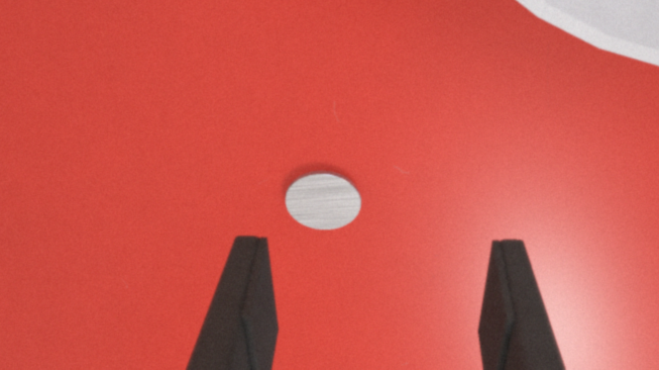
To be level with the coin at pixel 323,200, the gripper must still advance 7.1 centimetres.
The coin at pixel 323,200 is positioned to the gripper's left.
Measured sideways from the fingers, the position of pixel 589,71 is 5.5 centimetres to the right.
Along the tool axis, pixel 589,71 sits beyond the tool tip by 7.3 centimetres.
